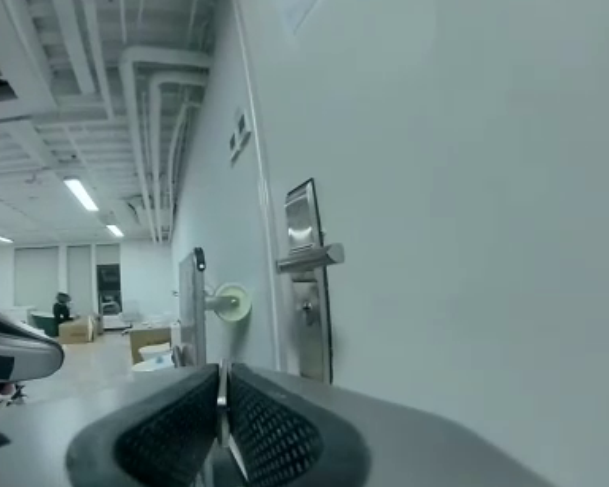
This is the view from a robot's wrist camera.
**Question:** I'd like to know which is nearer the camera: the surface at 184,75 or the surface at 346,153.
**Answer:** The surface at 346,153

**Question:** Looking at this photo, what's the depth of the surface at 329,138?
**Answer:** 0.344 m

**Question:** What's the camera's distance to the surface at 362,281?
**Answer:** 0.305 m

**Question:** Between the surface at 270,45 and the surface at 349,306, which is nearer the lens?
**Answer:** The surface at 349,306

